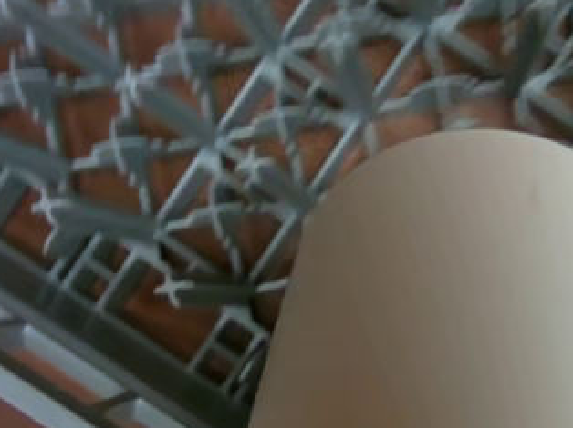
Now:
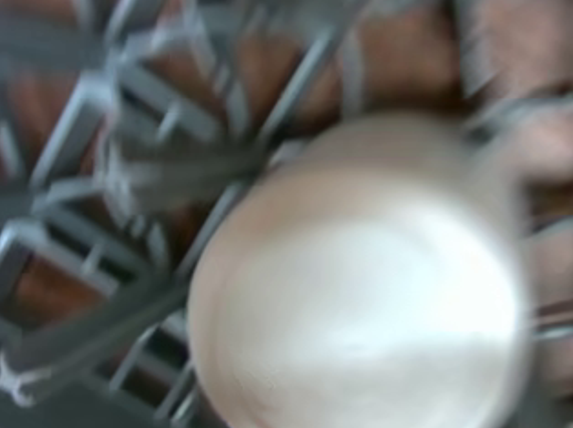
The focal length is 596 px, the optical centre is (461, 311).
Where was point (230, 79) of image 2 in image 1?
[294, 150]
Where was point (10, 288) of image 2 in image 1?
[122, 297]
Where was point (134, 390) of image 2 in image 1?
[204, 372]
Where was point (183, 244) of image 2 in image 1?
[252, 260]
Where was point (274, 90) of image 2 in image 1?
[322, 156]
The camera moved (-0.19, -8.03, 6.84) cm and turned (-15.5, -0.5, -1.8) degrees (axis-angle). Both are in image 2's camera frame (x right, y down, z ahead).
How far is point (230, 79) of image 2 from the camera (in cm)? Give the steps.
Same point in image 1: (294, 150)
Lens distortion: small
With the camera's turn undone = (294, 150) rotated by (15.5, 0.5, 1.8) degrees = (288, -47)
Disparity in y = -47 - 79 = -126 px
Pixels from centre = -47 - 311 = -358 px
Depth = (focal length · move down - pixels from centre · move ahead) / disparity = (596 · (-8.03) - (-358) · 6.84) / (-126) = (-4785.88 - (-2448.72)) / (-126) = -2337.16 / (-126) = 18.5 cm
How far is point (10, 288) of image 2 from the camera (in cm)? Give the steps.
Same point in image 1: (122, 297)
Lens distortion: too large to triangulate
Depth ≈ 20.8 cm
